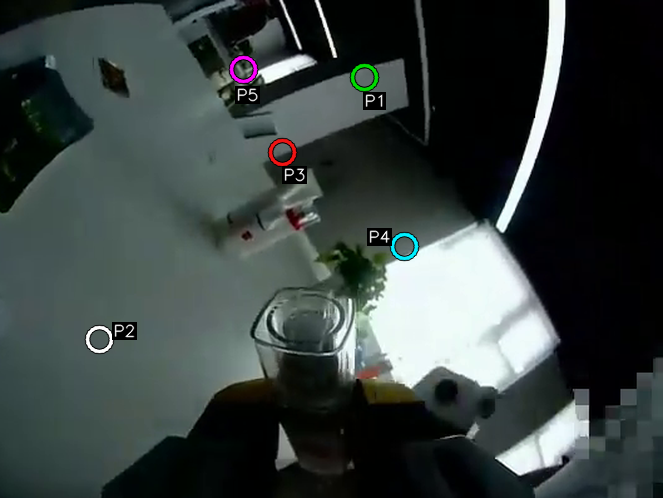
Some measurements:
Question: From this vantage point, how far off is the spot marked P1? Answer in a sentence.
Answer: The distance from the camera to the spot marked P1 is 8.4 ft.

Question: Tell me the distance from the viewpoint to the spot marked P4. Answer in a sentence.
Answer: The camera sees the spot marked P4 at a depth of 9.4 ft.

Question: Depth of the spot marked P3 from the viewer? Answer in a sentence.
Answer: In camera coordinates, the spot marked P3 has a depth of 9.9 ft.

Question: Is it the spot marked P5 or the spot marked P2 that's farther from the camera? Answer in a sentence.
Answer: Of the spot marked P5 and the spot marked P2, the one with the larger depth is the spot marked P5.

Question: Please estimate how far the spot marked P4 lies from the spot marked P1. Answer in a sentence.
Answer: From the spot marked P4 to the spot marked P1 it is 6.5 ft.

